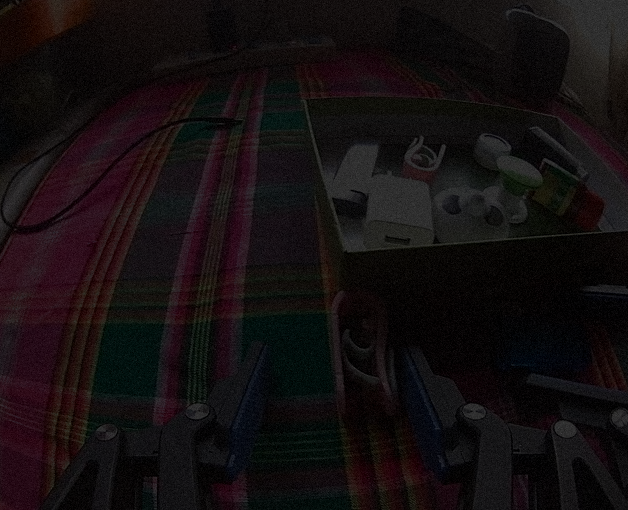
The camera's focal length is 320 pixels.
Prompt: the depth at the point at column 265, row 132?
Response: About 24.0 centimeters.

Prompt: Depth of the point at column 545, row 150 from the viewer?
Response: About 19.8 centimeters.

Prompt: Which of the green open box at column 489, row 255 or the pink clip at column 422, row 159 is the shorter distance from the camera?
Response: The green open box.

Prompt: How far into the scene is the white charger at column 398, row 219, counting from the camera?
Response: About 14.4 centimeters.

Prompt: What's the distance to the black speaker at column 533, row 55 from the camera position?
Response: About 28.7 centimeters.

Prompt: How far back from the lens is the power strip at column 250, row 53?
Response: About 36.1 centimeters.

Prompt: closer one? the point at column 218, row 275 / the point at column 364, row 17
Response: The point at column 218, row 275.

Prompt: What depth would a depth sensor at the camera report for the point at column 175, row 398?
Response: About 11.4 centimeters.

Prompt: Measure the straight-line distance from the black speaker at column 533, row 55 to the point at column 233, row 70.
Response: About 40.3 centimeters.

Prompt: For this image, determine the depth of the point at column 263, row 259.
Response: About 15.8 centimeters.

